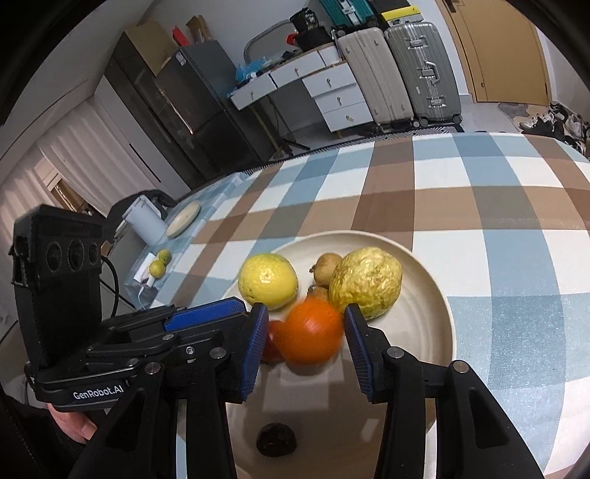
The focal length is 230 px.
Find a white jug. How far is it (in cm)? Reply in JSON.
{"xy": [142, 221], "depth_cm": 86.8}
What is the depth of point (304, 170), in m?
0.383
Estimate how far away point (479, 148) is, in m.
0.213
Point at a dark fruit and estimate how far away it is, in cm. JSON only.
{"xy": [277, 440], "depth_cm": 10.2}
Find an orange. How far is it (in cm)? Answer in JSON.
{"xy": [310, 332], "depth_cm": 11.2}
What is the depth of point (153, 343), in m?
0.089
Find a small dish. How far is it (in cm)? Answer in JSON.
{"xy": [183, 219], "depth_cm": 82.5}
